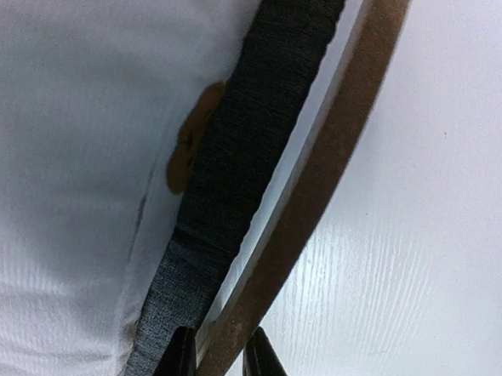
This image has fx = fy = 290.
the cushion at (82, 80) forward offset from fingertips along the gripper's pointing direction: 0.073 m.
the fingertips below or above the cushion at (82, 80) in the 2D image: Below.
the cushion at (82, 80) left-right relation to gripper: Left.
